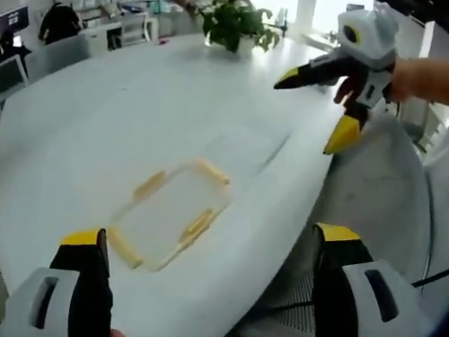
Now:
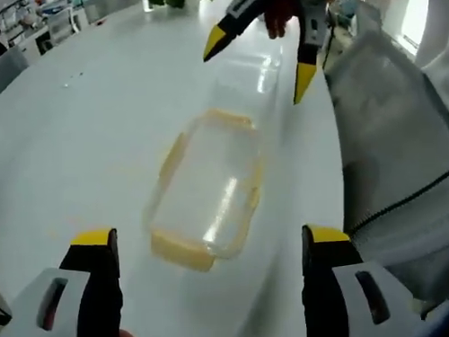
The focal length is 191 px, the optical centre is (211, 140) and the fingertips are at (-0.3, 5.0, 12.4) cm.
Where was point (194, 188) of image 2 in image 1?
[154, 214]
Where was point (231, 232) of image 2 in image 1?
[161, 254]
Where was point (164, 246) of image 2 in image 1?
[116, 242]
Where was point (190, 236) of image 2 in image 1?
[133, 244]
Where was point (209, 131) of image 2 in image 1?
[190, 178]
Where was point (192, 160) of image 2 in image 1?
[164, 194]
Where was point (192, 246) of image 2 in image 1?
[132, 251]
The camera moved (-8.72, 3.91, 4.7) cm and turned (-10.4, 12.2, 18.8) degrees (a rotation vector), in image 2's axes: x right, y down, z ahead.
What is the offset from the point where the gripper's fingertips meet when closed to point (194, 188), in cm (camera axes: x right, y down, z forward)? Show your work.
Same point in image 1: (154, 214)
Lens distortion: small
Without the rotation = (154, 214) rotated by (10.4, -12.2, -18.8) degrees = (135, 202)
Shift in x = 135 − 194 = -59 px
Pixels from centre = 135 − 211 = -76 px
Depth = (focal length × move right − pixels from centre × move ahead) / shift = (191 × (-8.72) − (-76) × 4.7) / (-59) = (-1665.52 − (-357.2)) / (-59) = -1308.32 / (-59) = 22.2 cm
Right of the camera = (x − centre x) × depth / focal length = (194 − 211) × 22.2 / 191 = -2.0 cm
Down from the camera = (y − centre y) × depth / focal length = (188 − 140) × 22.2 / 191 = 5.6 cm
Offset = (right, down, depth) − fingertips = (-2.0, 5.6, 22.2) − (-0.3, 5.0, 12.4) = (-1.7, 0.6, 9.8) cm
If I closed now, would that point be between the fingertips? no
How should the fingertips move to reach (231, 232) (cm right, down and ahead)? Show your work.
Same point in image 1: (161, 254)
Lens distortion: large, but it mostly cancels out here
Without the rotation = (161, 254) rotated by (10.4, -12.2, -18.8) degrees = (156, 232)
Shift in x = 156 − 231 = -75 px
Pixels from centre = 156 − 211 = -55 px
Depth = (focal length × move right − pixels from centre × move ahead) / shift = (191 × (-8.72) − (-55) × 4.7) / (-75) = (-1665.52 − (-258.5)) / (-75) = -1407.02 / (-75) = 18.8 cm
Right of the camera ≈ 2.2 cm
Down from the camera ≈ 9.9 cm
Offset = (right, down, depth) − fingertips = (2.2, 9.9, 18.8) − (-0.3, 5.0, 12.4) = (2.5, 4.9, 6.4) cm
If I closed now, would that point be between the fingertips? no
